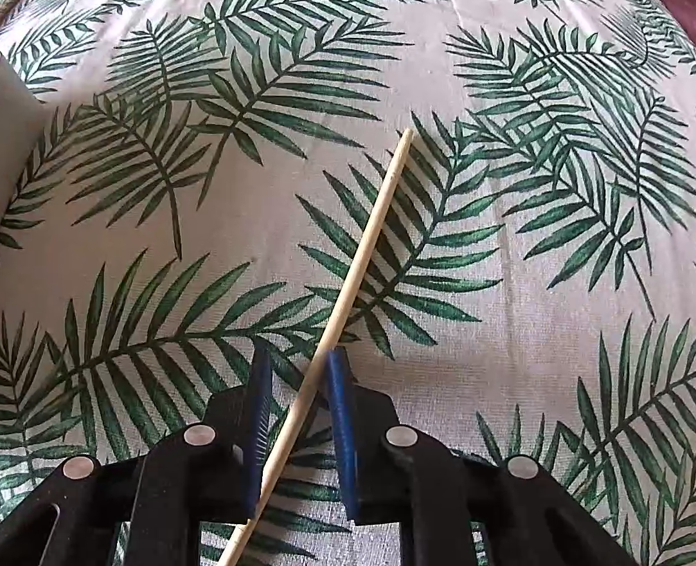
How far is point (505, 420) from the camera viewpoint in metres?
0.125

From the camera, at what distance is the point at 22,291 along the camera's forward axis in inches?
5.31

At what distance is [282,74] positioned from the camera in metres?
0.176

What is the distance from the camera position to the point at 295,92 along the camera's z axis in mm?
172

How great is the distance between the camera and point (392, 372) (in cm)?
13.0

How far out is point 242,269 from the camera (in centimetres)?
14.2

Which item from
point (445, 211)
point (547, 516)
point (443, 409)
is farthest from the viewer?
point (445, 211)

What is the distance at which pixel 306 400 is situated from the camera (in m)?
0.126

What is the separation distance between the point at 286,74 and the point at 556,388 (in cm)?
18.5

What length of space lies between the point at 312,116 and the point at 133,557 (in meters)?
0.171

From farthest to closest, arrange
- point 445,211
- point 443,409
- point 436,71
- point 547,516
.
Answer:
point 436,71 → point 445,211 → point 443,409 → point 547,516

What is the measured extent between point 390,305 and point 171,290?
8.1cm

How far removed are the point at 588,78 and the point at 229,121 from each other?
0.212 m

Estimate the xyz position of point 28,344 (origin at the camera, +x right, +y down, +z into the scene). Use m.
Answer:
(-0.135, 0.029, 0.127)

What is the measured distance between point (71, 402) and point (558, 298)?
194 millimetres

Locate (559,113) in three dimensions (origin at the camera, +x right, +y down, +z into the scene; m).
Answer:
(0.115, -0.086, 0.174)

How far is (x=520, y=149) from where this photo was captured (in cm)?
16.4

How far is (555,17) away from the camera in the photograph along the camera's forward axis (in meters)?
0.210

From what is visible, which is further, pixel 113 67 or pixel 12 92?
pixel 113 67

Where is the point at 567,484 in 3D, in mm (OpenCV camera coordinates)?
(84, 75, 117)

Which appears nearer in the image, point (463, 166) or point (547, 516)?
point (547, 516)
